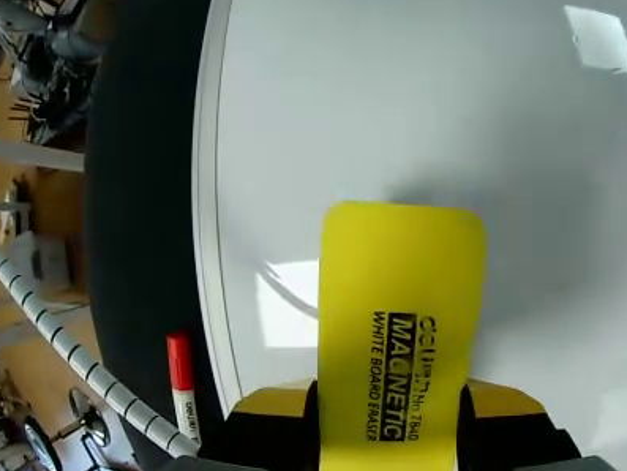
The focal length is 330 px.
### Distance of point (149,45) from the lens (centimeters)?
20.7 centimeters

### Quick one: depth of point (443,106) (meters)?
0.148 meters

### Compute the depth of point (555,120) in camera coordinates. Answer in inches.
5.2 inches

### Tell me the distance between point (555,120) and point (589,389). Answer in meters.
0.156 meters

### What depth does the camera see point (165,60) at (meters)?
0.200 meters

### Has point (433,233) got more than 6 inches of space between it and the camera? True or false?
false

